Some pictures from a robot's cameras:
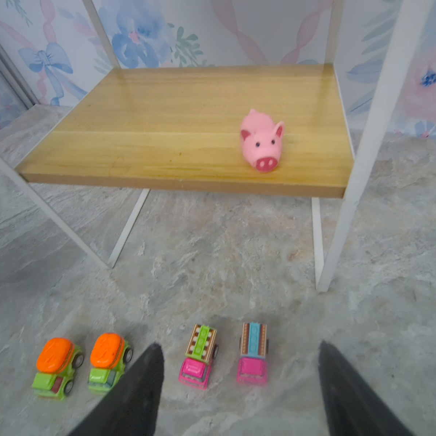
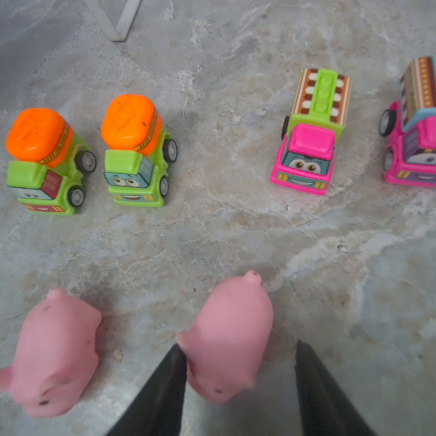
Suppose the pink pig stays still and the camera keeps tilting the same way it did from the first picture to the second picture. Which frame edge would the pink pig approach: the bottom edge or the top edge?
the bottom edge

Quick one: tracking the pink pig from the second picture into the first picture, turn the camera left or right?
right

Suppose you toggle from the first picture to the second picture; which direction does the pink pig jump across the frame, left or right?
left

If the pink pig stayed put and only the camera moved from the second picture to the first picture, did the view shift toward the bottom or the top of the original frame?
the bottom

